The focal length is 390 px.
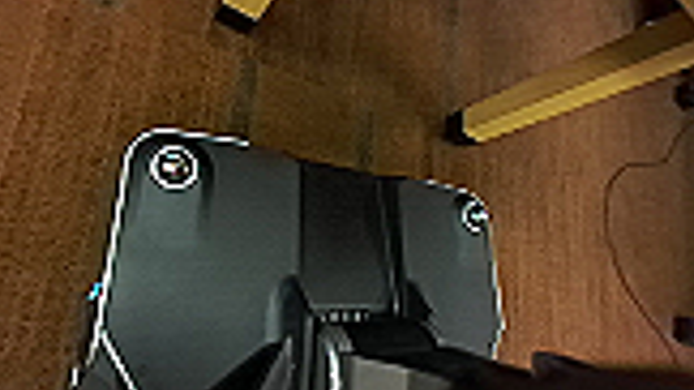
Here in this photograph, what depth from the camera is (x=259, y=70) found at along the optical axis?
0.891 meters

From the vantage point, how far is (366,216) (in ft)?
2.208

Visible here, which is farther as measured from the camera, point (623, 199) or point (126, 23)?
point (623, 199)

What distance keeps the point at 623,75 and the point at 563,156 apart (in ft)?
2.514

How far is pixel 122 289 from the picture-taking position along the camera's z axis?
0.439 metres

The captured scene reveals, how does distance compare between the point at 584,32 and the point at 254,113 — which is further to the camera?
the point at 584,32

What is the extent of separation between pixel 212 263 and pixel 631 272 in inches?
72.19

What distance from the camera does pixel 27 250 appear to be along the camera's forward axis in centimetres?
62.0

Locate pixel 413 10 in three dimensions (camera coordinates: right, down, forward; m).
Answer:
(0.205, -0.569, 1.197)

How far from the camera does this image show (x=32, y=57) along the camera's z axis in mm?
674

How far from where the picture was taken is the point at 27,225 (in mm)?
626

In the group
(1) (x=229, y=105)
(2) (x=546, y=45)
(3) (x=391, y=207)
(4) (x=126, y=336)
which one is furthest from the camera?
(2) (x=546, y=45)

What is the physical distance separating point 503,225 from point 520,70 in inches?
23.93

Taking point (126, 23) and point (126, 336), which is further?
point (126, 23)

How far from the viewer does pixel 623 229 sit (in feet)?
5.525

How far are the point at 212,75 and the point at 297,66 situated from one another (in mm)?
213

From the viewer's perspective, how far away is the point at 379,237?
0.671 metres

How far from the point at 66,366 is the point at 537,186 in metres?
1.414

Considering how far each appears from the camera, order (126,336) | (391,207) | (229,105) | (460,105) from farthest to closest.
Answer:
(460,105) → (229,105) → (391,207) → (126,336)

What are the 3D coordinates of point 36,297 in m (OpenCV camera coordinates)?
(-0.490, 0.163, 0.614)

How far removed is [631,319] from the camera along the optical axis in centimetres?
160.5

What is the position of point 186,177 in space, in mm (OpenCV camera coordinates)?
(-205, -22, 496)

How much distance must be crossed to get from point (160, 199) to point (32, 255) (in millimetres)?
322
